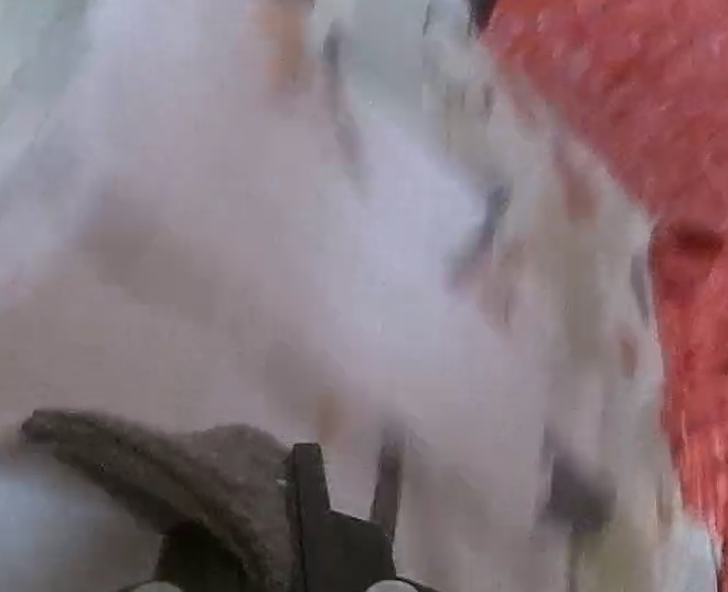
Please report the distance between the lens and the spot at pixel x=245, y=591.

8.3 centimetres

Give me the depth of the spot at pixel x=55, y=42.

26.0 centimetres

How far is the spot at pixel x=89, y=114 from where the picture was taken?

26.1 centimetres

